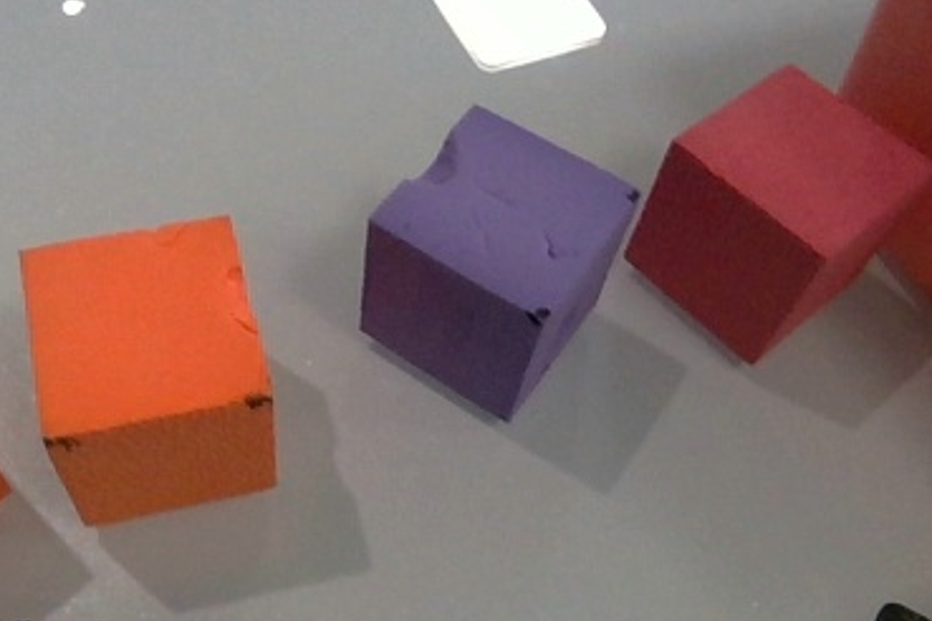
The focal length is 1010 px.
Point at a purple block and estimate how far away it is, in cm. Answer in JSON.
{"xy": [493, 251], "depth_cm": 28.4}
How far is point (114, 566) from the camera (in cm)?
29.9
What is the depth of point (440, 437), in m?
0.324
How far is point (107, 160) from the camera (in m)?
0.372
